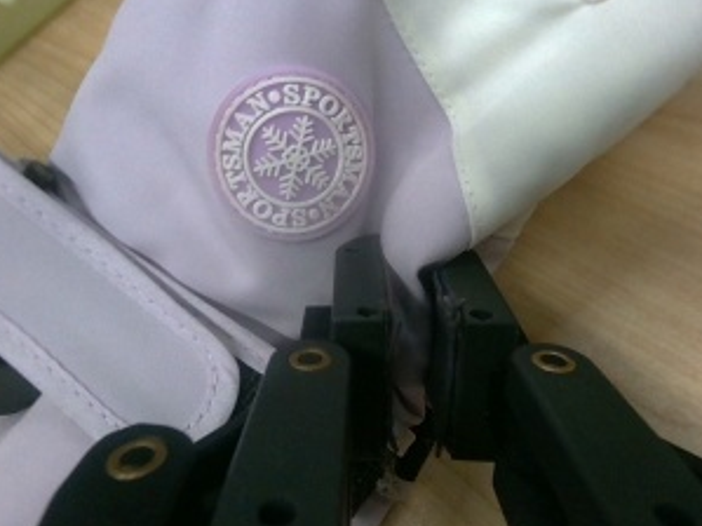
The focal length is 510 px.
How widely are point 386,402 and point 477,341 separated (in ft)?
0.055

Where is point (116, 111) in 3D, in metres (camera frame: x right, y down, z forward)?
(-0.044, -0.028, 0.095)

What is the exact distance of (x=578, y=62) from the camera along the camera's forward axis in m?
0.084

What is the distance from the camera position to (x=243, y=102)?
0.287 feet

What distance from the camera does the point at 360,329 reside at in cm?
7.5

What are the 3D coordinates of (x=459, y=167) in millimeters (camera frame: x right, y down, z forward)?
(19, -17, 89)

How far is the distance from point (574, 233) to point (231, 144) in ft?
0.326

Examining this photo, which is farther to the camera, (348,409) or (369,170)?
(369,170)

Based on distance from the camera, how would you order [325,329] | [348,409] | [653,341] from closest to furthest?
[348,409]
[325,329]
[653,341]

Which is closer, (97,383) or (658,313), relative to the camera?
(97,383)

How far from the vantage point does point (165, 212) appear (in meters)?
0.095

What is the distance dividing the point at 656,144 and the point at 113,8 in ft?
0.780

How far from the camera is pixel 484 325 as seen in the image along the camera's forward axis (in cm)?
7.5

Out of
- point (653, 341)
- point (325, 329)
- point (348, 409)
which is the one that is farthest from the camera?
point (653, 341)

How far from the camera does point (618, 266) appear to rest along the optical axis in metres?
0.135

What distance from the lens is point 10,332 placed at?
0.089 metres

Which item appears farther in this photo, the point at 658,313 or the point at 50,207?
the point at 658,313

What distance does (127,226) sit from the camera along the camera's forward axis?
0.098 metres

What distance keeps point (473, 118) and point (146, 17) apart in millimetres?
61

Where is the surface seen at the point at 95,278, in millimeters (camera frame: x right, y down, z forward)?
(-48, 3, 94)

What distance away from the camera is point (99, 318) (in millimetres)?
92

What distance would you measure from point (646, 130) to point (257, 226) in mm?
124
